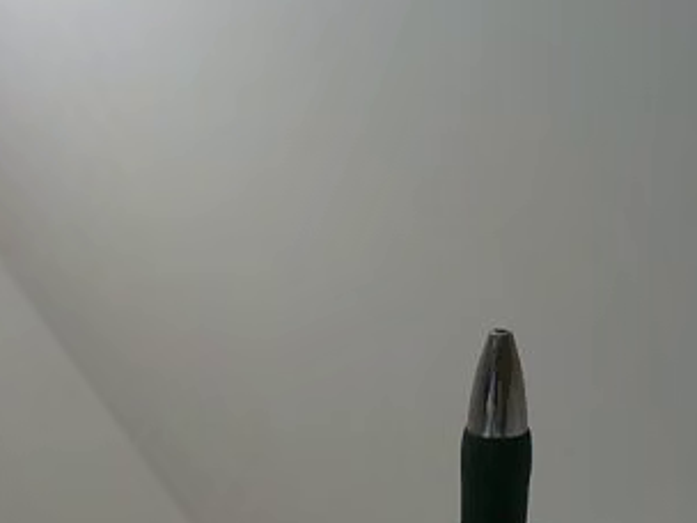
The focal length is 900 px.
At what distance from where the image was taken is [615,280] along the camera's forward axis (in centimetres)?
41.8

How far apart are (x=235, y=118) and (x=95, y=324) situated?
1.125ft

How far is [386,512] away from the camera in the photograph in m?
0.64

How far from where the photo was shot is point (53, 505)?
2.523ft

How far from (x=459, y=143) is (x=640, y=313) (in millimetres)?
121

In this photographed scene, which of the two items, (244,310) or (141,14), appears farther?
(244,310)

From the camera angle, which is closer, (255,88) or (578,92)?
(578,92)

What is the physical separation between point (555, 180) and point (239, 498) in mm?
488

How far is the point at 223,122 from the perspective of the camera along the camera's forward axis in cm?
56.9

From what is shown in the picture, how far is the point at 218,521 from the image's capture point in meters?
0.85

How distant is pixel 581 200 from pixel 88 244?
47.3cm

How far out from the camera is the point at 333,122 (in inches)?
19.84

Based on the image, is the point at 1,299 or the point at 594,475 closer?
the point at 594,475

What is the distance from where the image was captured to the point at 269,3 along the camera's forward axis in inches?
19.72

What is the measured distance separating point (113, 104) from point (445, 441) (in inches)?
12.49

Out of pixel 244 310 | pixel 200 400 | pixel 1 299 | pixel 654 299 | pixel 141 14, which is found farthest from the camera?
pixel 1 299

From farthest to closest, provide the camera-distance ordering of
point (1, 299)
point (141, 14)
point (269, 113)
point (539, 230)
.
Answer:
point (1, 299)
point (141, 14)
point (269, 113)
point (539, 230)

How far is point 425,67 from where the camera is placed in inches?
17.54

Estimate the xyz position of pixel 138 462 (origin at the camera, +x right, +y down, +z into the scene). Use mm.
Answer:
(-190, 183, 822)

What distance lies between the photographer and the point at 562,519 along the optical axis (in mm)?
515

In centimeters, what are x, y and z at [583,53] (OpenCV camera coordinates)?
(9.9, -8.7, 38.3)

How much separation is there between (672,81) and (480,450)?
26.0cm

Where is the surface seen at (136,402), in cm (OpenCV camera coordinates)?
(-19.5, 13.2, 84.5)
